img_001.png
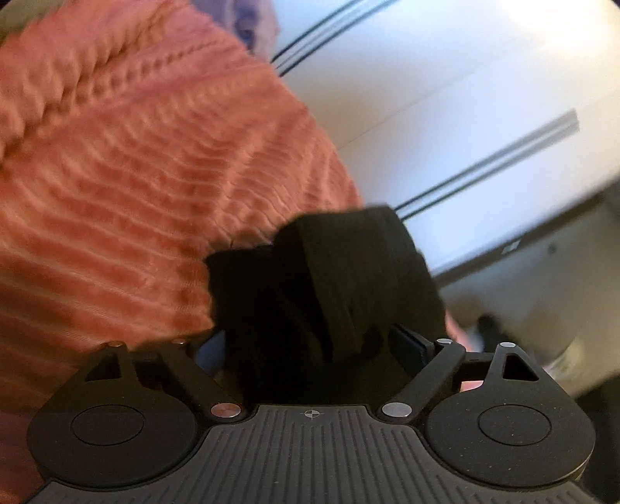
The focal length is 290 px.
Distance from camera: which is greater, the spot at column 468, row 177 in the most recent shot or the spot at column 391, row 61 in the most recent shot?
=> spot at column 468, row 177 in the most recent shot
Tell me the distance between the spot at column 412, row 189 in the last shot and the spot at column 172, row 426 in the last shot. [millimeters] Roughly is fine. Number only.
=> 1216
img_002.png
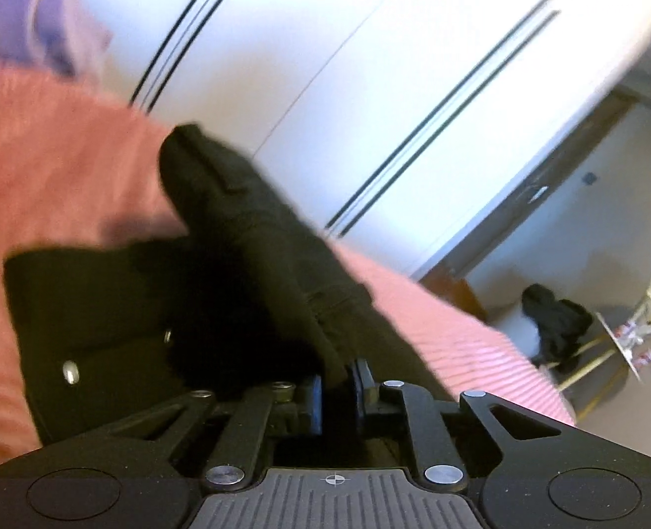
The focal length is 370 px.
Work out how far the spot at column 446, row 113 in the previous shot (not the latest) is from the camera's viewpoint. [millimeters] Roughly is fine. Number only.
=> 887
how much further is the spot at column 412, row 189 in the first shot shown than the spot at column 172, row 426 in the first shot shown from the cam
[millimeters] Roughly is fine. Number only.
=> 1079
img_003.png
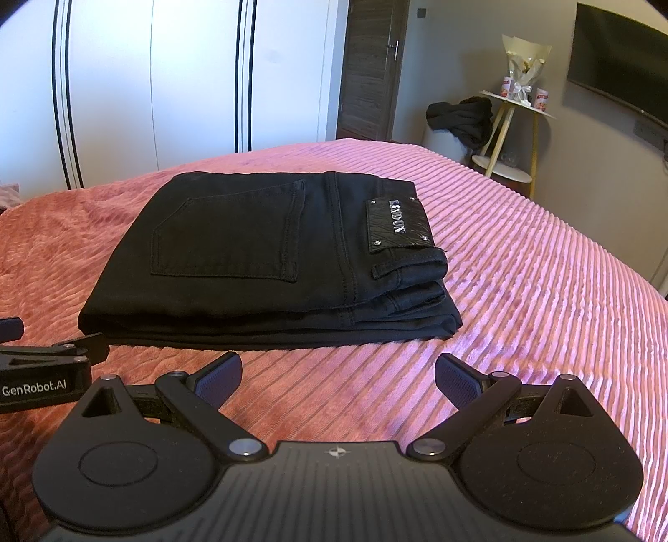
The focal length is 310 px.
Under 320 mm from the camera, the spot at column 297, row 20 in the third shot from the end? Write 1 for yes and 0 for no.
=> 0
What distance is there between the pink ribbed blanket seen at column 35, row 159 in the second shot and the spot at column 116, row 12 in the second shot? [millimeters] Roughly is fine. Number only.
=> 873
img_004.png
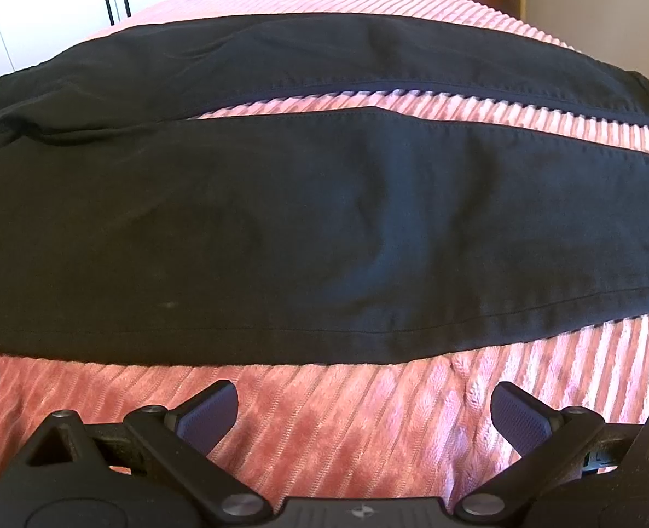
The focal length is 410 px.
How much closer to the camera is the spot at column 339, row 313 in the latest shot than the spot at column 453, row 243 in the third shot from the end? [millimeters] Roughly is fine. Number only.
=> 1265
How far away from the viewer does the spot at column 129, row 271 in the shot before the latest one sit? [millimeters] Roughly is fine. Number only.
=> 246
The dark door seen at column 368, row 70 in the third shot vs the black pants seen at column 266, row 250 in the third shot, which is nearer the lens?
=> black pants
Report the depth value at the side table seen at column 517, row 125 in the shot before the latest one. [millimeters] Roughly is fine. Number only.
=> 1474
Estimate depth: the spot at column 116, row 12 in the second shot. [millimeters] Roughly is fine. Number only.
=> 726
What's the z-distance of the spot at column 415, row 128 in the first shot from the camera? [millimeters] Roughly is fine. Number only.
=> 950
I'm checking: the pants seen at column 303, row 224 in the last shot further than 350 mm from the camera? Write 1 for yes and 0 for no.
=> 0
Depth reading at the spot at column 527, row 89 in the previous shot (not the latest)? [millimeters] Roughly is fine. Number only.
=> 1150
